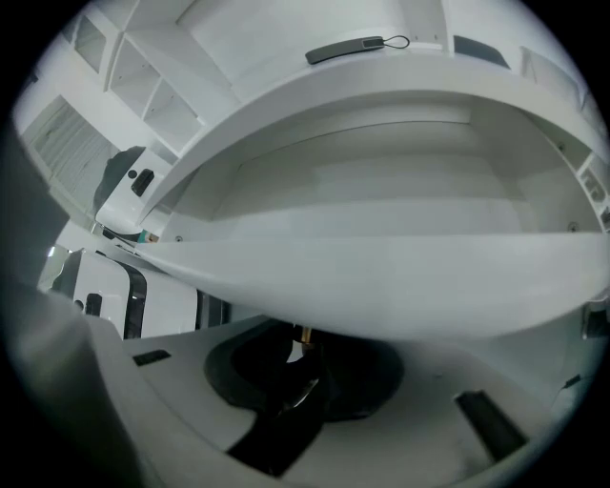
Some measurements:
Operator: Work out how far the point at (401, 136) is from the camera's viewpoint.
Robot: 14.7 cm.
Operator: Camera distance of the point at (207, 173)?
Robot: 24.2 cm.
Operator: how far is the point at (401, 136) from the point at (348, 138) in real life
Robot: 7.6 cm.
